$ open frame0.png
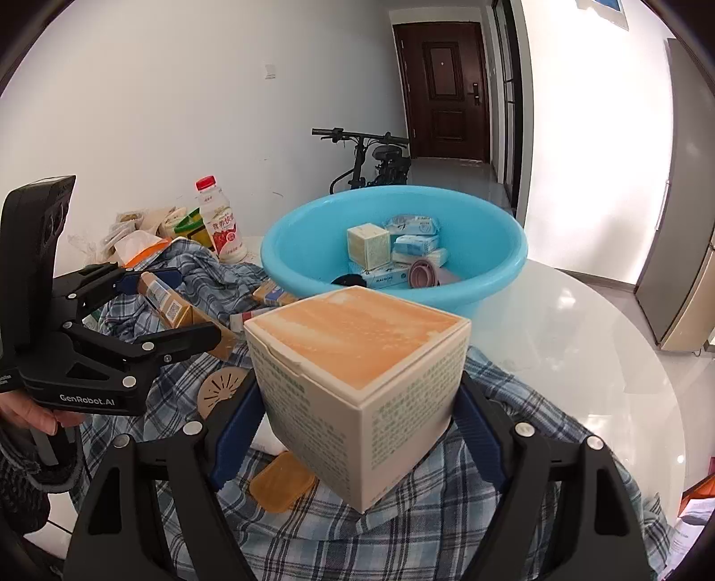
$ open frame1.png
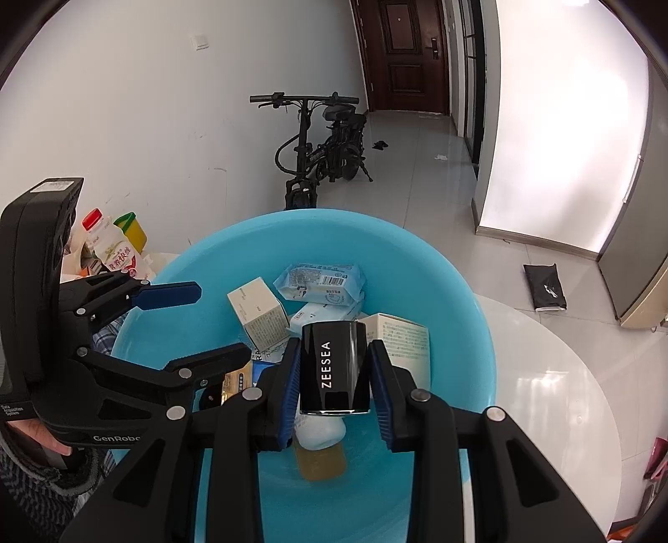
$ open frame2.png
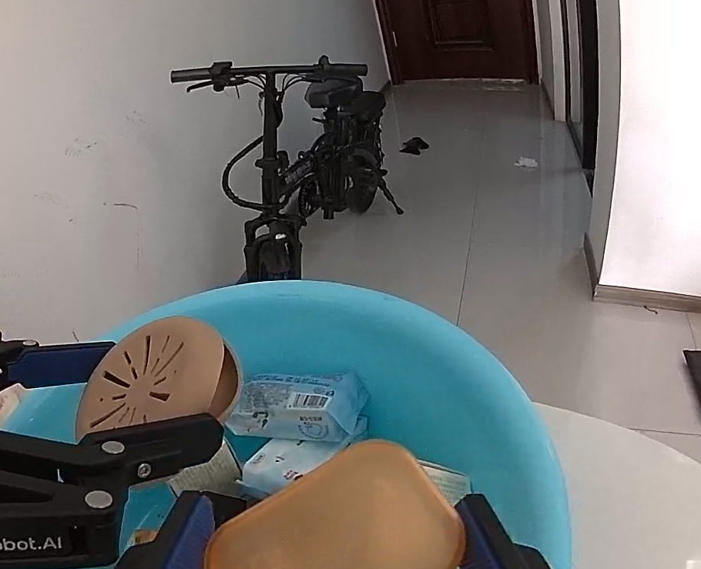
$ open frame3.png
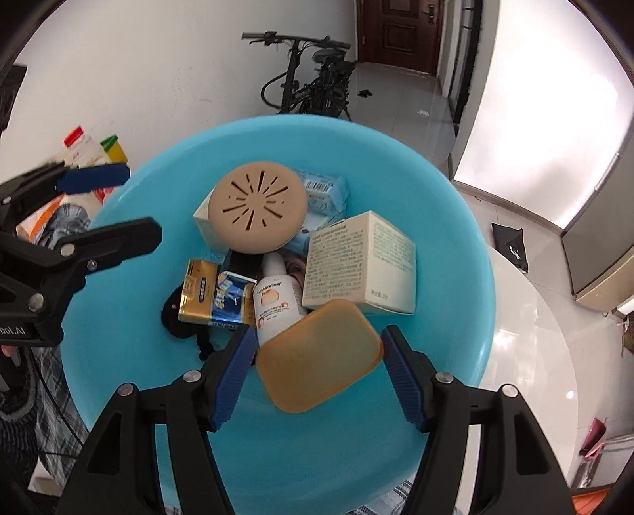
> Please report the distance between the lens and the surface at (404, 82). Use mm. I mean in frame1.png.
2723
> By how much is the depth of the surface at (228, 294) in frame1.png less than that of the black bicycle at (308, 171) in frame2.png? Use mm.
1234
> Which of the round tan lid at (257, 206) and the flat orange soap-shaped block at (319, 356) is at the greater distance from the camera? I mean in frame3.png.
round tan lid
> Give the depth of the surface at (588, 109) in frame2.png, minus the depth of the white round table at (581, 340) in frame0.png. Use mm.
1736
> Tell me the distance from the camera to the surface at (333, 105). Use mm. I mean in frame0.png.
1598
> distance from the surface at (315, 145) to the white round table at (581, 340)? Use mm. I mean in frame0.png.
1713
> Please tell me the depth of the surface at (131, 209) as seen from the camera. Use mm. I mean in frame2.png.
1209
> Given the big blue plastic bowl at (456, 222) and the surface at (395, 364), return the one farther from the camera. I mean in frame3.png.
big blue plastic bowl at (456, 222)
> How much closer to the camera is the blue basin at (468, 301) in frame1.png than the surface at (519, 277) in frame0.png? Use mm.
223
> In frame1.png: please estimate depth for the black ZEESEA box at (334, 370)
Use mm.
102
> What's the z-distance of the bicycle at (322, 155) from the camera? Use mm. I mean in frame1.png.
1329
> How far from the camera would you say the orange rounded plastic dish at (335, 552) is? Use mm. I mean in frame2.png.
96
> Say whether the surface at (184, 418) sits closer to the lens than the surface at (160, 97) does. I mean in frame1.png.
Yep.
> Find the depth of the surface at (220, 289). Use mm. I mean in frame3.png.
194
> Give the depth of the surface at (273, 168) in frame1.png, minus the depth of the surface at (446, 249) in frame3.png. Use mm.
1350
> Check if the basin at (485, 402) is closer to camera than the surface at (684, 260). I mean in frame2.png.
Yep.
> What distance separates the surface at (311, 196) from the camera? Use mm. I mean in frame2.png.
1709
